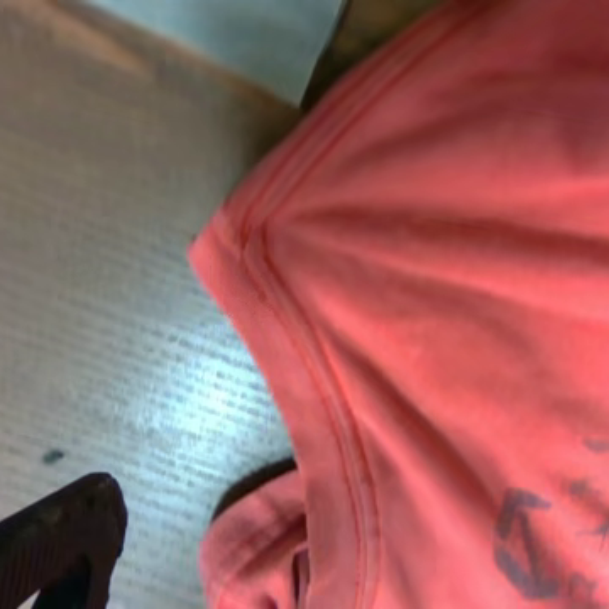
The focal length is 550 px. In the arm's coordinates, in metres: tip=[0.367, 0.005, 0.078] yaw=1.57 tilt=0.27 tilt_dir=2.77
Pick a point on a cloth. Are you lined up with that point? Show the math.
Cloth: pixel (560, 263)
Going straight down, the gripper lands at: (356, 353)
Offset right in the picture ≈ 0.066 m
Offset up in the picture ≈ 0.030 m
Picture right, in the arm's axes = (cos(yaw), sin(yaw)) = (cos(1.57), sin(1.57)) = (0.001, 1.000)
Picture up, in the arm's axes = (-sin(yaw), cos(yaw)) = (-1.000, 0.001)
Move = offset right × picture right + offset up × picture up = 0.066 × (0.001, 1.000) + 0.030 × (-1.000, 0.001) = (-0.030, 0.066) m
New position = tip + move = (0.367, 0.005) + (-0.030, 0.066) = (0.337, 0.071) m
Length of the move = √((-0.030)² + 0.066²) = 0.072 m
Lined up (within 0.02 m)? 0.072 ≥ 0.02, so no
